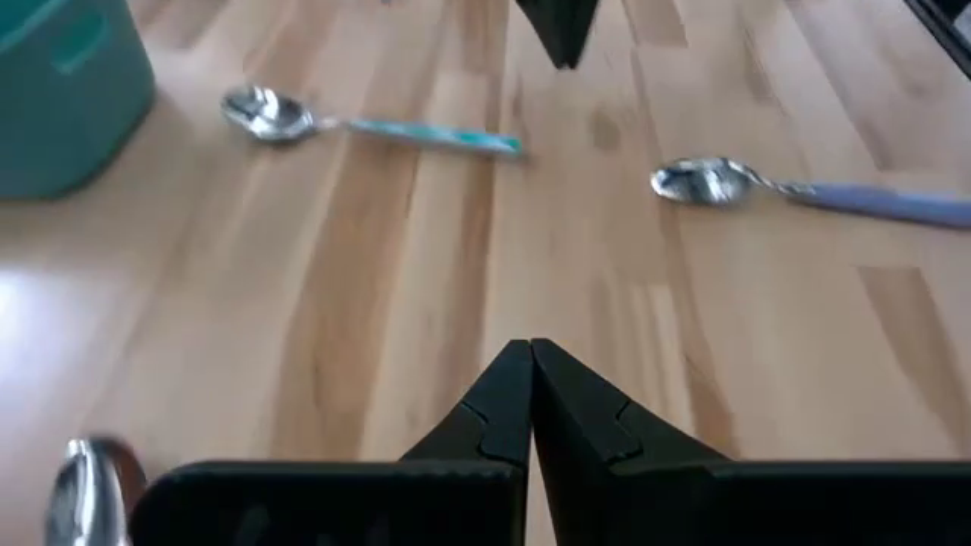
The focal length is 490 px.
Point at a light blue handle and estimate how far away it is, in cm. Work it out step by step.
Location: (487, 143)
Edge pixels: (347, 124), (522, 147)
Size in pixels = sqrt((522 - 347)^2 + (147 - 124)^2) = 177 px
Actual size ≈ 10.6 cm
Distance = focal length * actual size / size in pixels = 490 * 10.6 / 177 = 29.3 cm
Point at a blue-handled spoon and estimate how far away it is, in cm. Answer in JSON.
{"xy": [275, 119], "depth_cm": 28.5}
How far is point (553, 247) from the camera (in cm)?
24.7
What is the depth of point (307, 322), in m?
0.223
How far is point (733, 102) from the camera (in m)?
0.315
